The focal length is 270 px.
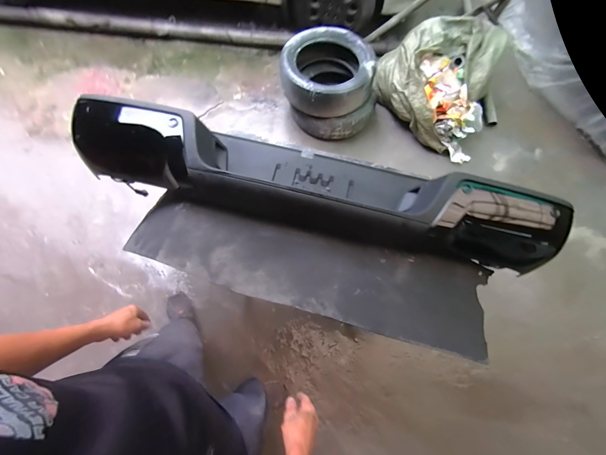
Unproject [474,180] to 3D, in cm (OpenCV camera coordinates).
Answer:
(49.2, -13.4, 76.6)

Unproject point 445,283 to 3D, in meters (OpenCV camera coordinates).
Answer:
(0.437, 0.171, 0.819)

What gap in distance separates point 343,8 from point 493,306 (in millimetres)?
2139

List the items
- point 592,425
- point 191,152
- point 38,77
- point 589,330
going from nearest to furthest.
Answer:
point 191,152
point 592,425
point 589,330
point 38,77

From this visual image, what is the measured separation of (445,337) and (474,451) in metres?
0.816

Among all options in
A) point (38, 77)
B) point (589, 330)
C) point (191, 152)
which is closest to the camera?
point (191, 152)

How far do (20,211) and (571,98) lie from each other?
3.469m

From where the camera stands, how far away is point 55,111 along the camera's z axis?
5.292ft

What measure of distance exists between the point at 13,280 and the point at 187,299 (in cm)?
89.4

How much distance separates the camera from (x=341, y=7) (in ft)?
6.087

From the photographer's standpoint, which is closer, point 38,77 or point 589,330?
point 589,330

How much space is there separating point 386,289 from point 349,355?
0.651m

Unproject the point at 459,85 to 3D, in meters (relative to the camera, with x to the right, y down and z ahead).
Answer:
(0.966, -0.879, 1.652)

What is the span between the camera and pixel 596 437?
106.6cm

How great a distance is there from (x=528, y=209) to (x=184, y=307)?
1494mm

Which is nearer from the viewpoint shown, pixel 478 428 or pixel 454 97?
pixel 478 428

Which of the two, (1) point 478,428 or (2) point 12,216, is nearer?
(1) point 478,428

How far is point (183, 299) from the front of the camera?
1.287m

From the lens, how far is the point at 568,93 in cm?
185.6

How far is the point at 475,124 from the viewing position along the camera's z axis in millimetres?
1693

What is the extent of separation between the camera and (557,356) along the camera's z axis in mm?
1301

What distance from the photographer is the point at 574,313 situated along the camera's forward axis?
1424mm

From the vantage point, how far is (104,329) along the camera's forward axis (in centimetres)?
53.8
